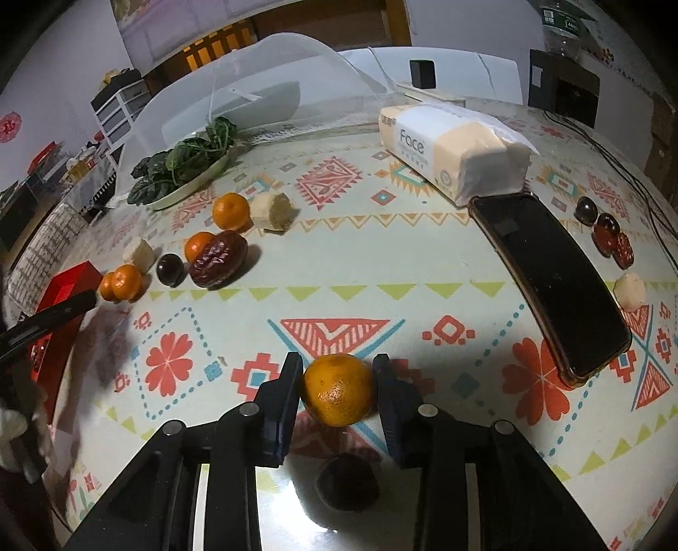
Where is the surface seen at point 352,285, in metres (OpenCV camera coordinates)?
(0.011, -0.005, 0.167)

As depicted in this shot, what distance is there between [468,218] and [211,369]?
218 millimetres

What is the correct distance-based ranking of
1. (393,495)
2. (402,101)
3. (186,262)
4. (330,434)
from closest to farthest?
(393,495) < (330,434) < (186,262) < (402,101)

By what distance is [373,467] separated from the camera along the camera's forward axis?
10.2 centimetres

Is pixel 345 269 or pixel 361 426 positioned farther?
pixel 345 269

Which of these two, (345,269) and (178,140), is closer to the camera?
(345,269)

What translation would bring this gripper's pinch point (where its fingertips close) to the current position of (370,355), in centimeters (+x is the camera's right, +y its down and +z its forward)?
(1.8, -0.3, 0.8)

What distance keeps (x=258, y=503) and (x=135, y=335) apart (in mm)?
180

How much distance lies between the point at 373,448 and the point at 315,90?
0.43 metres

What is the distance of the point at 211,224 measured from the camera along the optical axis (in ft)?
0.83

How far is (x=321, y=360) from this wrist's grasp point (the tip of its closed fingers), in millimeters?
20

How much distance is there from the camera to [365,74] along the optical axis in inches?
11.00

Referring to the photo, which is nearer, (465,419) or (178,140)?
(465,419)

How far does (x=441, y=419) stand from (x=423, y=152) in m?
0.20

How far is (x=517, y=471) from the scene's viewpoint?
0.147ft

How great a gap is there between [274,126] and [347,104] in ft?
0.40

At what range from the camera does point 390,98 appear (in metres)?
0.27

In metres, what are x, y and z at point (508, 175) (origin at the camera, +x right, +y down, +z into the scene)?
(0.147, -0.100, 0.169)

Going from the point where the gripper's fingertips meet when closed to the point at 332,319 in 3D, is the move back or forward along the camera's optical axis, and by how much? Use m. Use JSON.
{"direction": "forward", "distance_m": 0.026}

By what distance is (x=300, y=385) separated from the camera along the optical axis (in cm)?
10.3

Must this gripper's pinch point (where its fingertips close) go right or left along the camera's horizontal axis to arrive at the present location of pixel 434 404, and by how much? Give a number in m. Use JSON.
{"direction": "right", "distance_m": 0.048}

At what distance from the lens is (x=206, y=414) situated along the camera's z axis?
132 millimetres

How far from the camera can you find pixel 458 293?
5.78 inches

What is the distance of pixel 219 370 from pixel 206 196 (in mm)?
254

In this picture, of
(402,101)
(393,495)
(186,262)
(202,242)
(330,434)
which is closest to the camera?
(393,495)

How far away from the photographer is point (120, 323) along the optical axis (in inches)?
7.79

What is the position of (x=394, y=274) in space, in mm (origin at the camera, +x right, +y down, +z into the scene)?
(38, -12, 165)
